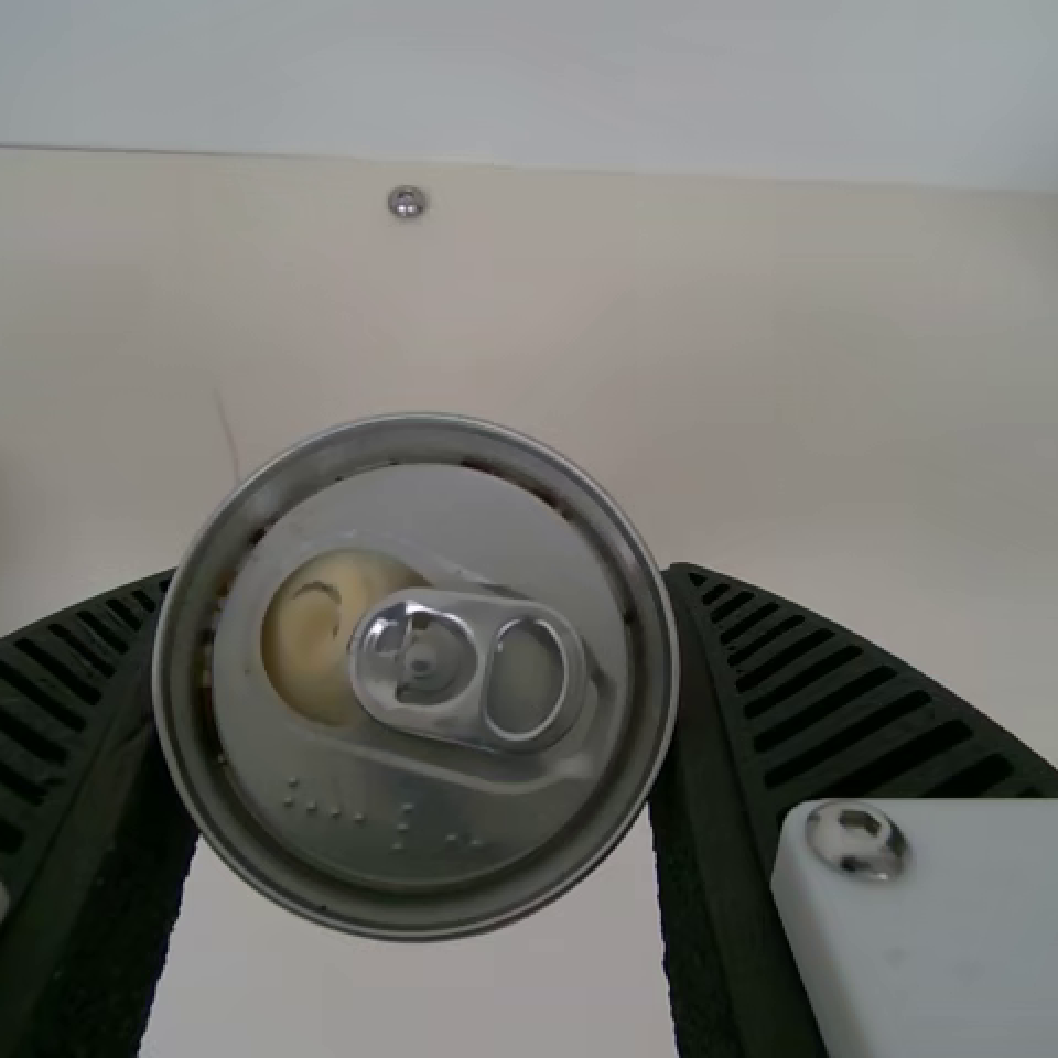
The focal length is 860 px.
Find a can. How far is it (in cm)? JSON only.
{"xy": [417, 662], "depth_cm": 9.5}
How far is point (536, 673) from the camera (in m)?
0.096
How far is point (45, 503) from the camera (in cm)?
27.0
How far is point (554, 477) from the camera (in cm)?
10.7
